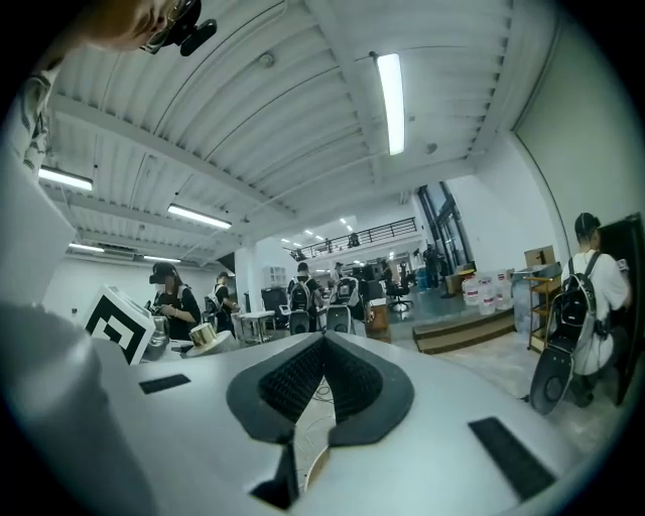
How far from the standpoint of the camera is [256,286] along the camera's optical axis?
349.3cm

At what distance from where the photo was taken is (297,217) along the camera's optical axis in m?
3.195

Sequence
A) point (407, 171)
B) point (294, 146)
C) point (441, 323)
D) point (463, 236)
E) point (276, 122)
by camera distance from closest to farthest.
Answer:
point (276, 122)
point (294, 146)
point (441, 323)
point (407, 171)
point (463, 236)

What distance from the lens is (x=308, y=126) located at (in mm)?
1366

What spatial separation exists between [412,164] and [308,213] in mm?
2165

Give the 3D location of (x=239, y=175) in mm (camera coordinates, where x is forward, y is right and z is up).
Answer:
(1858, -1208, 1169)

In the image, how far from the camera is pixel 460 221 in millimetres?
3473

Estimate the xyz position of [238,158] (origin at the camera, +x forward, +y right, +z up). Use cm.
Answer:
(156.7, -107.6, 124.4)

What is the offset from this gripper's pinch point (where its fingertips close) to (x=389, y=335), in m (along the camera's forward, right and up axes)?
(2.057, 1.048, -1.180)

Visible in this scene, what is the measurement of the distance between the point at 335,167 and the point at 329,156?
26.2cm

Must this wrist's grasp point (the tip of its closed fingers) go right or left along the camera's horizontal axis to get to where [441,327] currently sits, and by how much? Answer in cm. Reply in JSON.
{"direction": "right", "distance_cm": 176.7}

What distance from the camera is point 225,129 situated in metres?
1.133

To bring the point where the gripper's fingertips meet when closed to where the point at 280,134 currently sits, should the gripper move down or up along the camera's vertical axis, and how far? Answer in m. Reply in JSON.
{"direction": "up", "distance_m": 1.436}

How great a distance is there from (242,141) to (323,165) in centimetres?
113.6

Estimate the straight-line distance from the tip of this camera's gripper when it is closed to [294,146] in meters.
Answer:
2.101

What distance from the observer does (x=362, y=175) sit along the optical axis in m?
2.365

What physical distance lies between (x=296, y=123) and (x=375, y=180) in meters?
1.630

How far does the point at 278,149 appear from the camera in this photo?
5.270 feet

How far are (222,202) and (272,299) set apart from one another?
7.811 ft

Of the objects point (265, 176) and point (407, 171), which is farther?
point (407, 171)

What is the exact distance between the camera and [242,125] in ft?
3.810

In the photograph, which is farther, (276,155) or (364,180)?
(364,180)

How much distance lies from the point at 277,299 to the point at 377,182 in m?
3.271

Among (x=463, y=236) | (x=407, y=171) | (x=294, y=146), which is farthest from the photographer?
(x=463, y=236)

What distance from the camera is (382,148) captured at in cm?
179.2

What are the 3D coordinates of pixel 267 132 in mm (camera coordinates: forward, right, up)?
(1333, -617, 1370)
